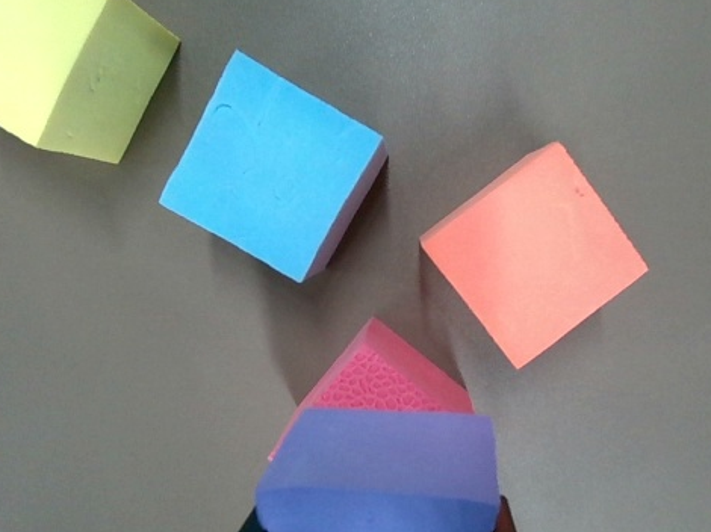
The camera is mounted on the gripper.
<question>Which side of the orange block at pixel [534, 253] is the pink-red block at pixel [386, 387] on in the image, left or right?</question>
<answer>left</answer>
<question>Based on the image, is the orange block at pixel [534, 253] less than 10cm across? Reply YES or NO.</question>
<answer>YES</answer>
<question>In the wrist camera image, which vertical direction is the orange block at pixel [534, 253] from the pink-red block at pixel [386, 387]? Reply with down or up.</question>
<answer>up</answer>
